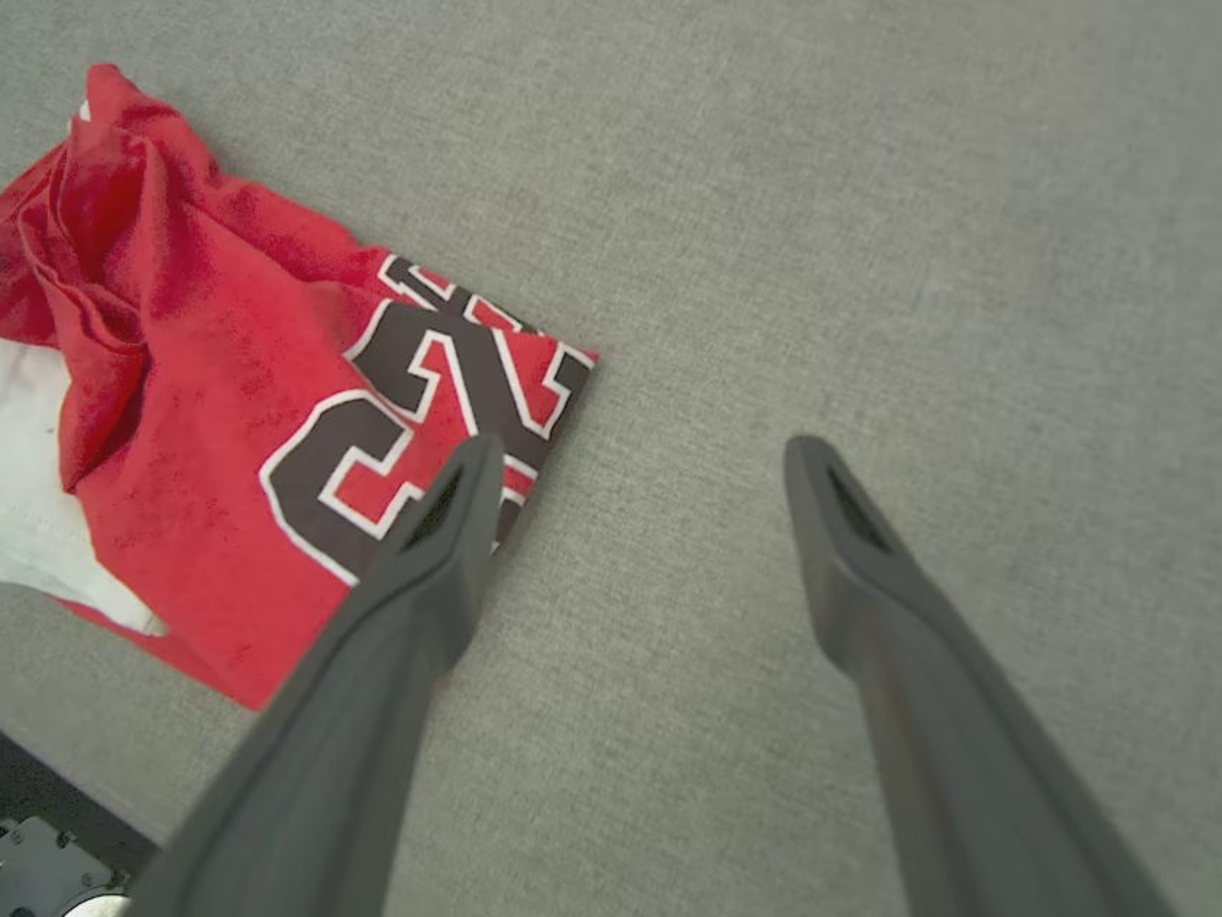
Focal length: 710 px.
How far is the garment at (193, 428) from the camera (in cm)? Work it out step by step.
Actual size ≈ 12.6 cm
Endpoints: (109, 569), (321, 216)
Apparent size = √((321 - 109)² + (569 - 216)²) = 412 px
Distance from the camera = focal length × actual size / apparent size = 710 × 12.6 / 412 = 21.7 cm
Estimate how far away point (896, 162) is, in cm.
23.9
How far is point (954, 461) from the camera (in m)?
0.211
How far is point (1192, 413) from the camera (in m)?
0.210
